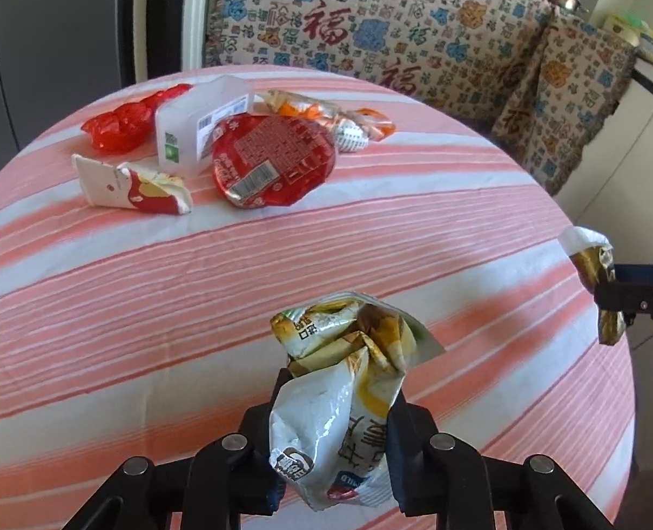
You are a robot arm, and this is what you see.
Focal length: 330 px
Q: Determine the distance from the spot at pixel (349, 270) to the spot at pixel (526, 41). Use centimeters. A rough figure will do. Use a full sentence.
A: The actual distance between the spot at pixel (349, 270) and the spot at pixel (526, 41) is close to 103 centimeters.
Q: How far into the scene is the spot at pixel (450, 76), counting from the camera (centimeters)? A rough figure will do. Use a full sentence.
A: The spot at pixel (450, 76) sits 82 centimeters from the camera.
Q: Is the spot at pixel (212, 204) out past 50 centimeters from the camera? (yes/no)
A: No
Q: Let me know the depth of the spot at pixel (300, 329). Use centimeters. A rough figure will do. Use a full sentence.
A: The spot at pixel (300, 329) is at a depth of 10 centimeters.
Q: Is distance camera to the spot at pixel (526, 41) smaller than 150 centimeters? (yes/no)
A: Yes
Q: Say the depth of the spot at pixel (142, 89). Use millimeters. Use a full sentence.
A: The z-distance from the camera to the spot at pixel (142, 89) is 324 millimeters.
